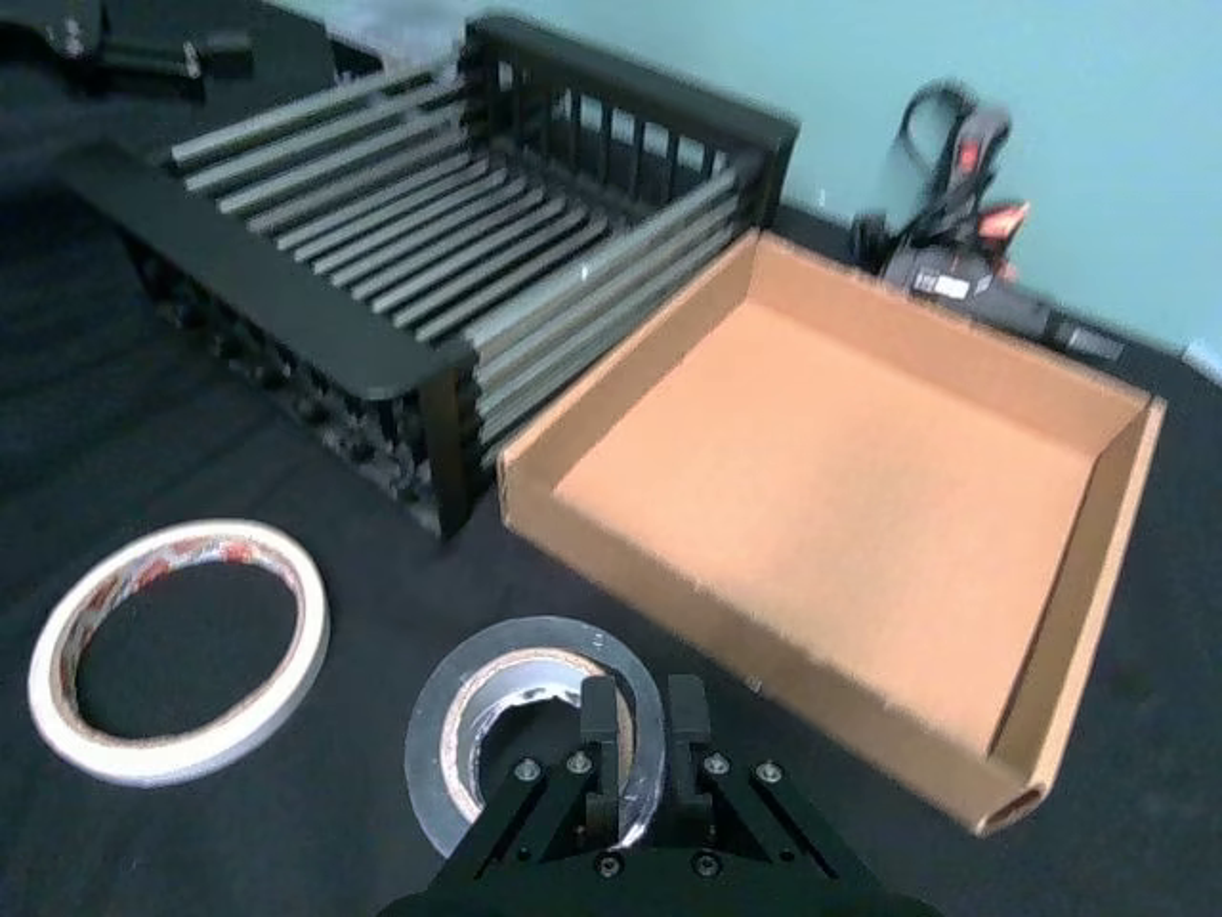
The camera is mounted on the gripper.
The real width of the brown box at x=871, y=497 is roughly 20.3 centimeters.
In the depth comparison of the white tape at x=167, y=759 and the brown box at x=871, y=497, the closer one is the white tape.
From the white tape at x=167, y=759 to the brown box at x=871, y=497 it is 27.5 centimeters.
